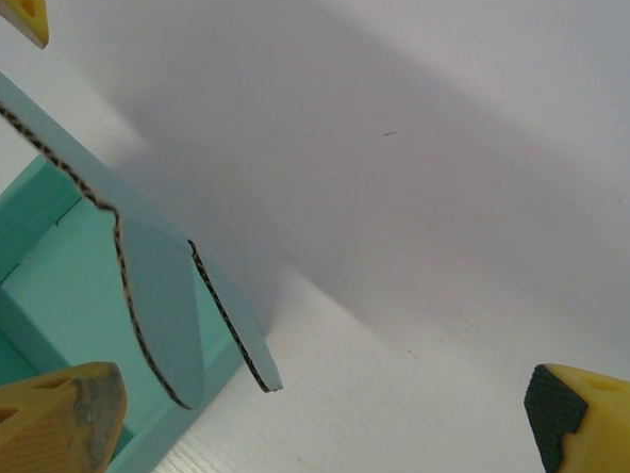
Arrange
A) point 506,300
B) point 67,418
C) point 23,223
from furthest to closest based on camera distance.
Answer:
1. point 23,223
2. point 506,300
3. point 67,418

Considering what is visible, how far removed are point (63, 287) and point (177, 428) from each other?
0.110m

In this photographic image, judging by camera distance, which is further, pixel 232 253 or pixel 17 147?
pixel 17 147

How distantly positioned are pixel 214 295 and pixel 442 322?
128 millimetres

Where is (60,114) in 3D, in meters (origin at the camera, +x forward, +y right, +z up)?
(0.277, -0.170, 0.081)

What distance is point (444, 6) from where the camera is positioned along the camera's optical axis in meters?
0.262

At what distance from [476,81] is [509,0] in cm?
6.2

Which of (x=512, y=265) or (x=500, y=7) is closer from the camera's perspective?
(x=512, y=265)

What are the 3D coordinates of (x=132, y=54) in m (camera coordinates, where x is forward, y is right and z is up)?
(0.281, -0.124, 0.123)

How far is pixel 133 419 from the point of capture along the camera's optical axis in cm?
23.0

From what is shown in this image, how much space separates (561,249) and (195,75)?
0.808 feet

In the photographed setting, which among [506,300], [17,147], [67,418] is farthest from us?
[17,147]

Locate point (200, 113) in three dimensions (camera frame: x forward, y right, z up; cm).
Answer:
(26.5, -7.3, 7.9)

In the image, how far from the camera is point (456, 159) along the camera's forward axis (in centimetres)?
24.0

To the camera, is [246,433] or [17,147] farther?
[17,147]

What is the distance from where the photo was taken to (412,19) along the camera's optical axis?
0.262 meters

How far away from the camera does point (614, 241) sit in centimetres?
22.1

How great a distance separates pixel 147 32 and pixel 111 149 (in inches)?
3.43

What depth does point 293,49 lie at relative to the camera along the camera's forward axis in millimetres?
267

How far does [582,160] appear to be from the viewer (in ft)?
0.761

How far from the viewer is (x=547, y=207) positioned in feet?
0.751

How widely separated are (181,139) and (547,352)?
0.801 feet

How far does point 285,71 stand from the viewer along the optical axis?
10.42 inches
